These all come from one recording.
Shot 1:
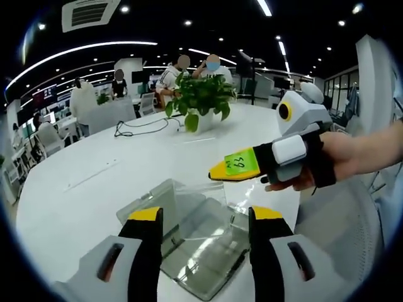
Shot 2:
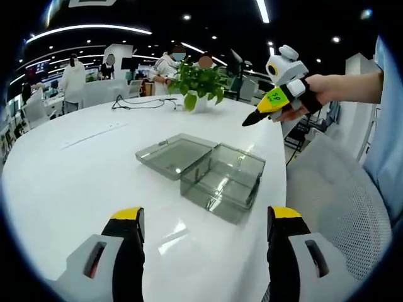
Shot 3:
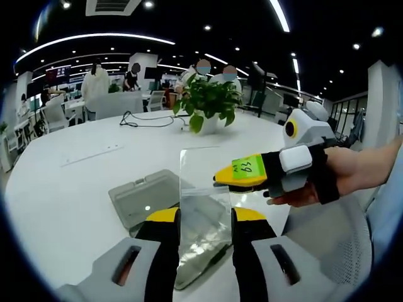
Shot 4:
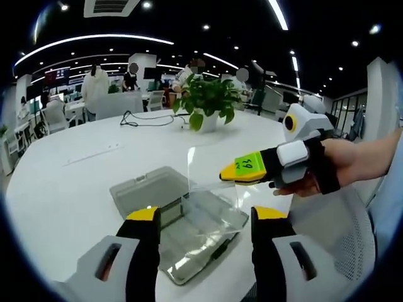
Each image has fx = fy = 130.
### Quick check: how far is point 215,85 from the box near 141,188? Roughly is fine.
about 56 cm

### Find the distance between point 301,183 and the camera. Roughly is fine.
about 15 cm

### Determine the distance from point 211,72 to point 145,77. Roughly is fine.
about 291 cm

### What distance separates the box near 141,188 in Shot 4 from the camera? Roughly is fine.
about 26 cm

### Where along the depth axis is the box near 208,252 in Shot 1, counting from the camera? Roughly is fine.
about 18 cm

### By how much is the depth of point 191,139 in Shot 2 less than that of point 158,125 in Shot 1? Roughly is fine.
47 cm

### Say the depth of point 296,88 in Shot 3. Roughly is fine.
about 406 cm

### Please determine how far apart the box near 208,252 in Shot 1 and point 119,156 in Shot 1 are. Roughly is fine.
about 49 cm

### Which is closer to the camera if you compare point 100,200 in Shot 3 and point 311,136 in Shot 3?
point 311,136 in Shot 3

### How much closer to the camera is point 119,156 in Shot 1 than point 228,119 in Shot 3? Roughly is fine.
18 cm

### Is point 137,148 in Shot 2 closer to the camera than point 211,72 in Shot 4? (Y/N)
Y

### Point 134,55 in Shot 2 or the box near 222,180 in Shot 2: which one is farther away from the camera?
point 134,55 in Shot 2

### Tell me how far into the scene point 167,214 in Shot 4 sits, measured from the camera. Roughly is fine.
about 21 cm

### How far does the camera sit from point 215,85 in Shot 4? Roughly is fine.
about 60 cm

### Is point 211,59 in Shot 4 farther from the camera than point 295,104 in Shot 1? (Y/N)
Y

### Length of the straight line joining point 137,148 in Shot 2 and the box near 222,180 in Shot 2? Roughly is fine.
about 23 cm

